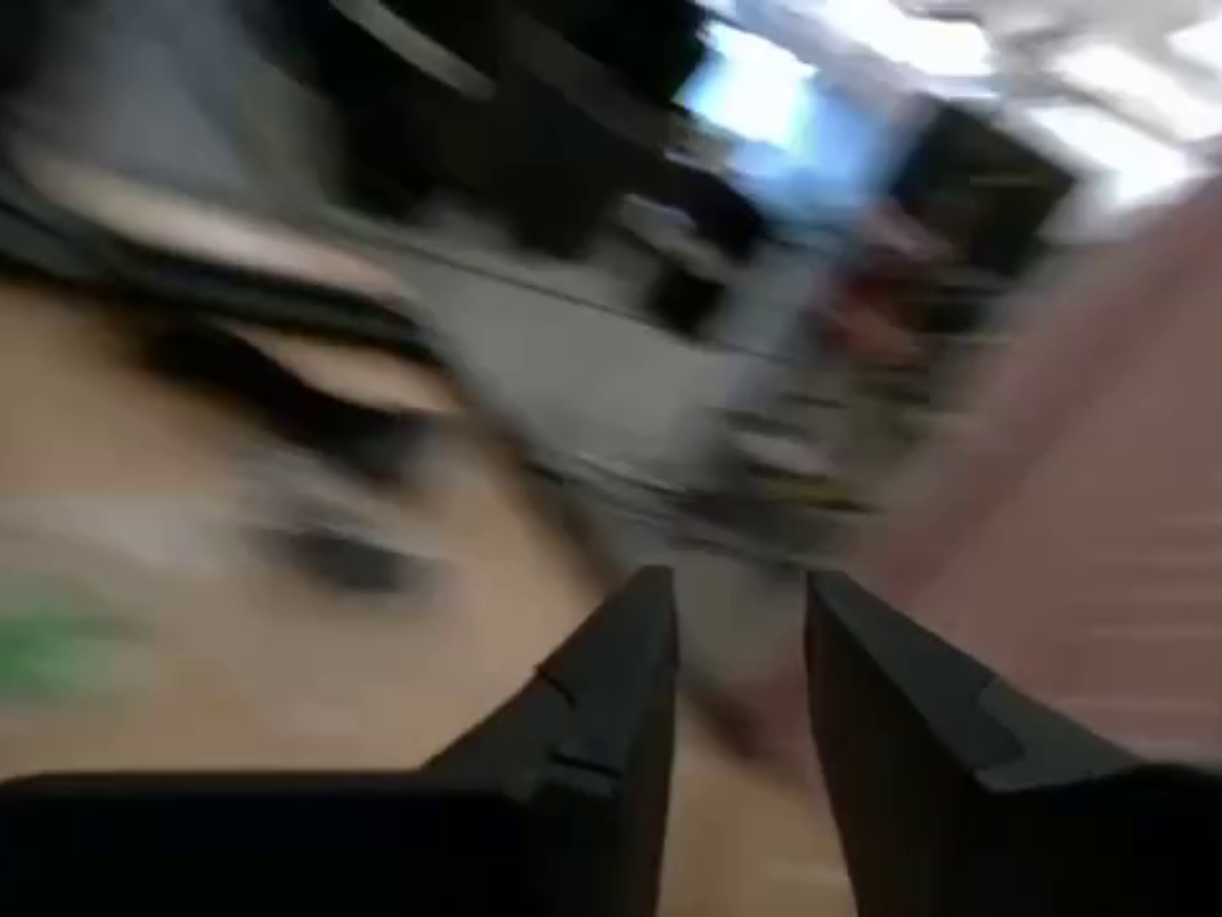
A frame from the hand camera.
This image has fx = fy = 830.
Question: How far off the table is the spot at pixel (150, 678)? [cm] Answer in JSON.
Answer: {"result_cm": 0.0}

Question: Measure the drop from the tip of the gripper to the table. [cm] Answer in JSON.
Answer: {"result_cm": 28.2}

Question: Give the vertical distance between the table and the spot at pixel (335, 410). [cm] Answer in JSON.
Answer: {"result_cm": 2.9}

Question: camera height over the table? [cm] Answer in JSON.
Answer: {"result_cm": 33.0}

